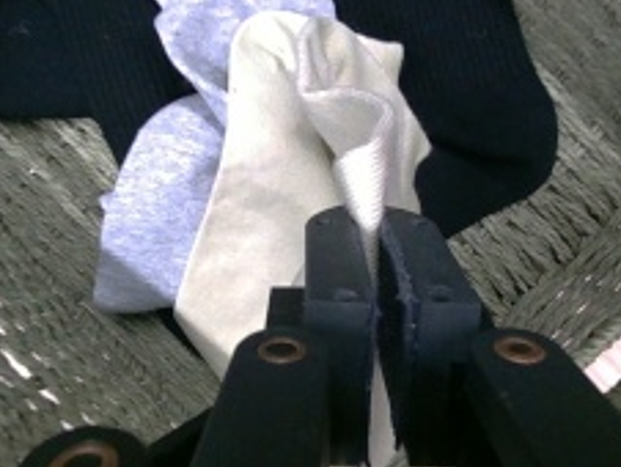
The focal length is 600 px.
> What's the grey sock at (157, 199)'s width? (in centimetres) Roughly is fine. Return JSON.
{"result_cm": 3}
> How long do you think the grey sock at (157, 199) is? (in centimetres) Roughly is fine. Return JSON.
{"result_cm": 9}
